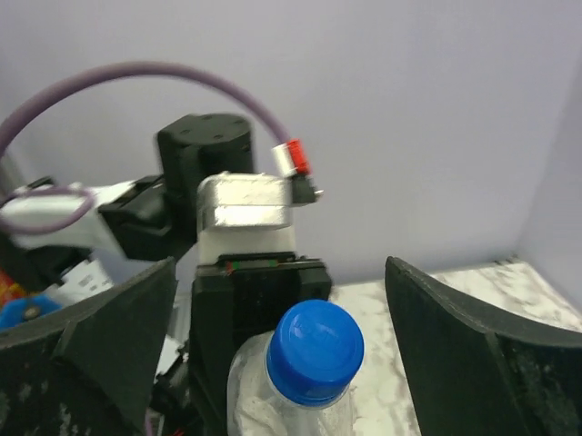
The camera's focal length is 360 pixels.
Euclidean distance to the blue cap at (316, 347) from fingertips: 0.042 m.
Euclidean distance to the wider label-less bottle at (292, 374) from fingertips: 0.047 m.
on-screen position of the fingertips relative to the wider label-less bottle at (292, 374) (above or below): Above.
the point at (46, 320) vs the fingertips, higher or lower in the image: Lower.
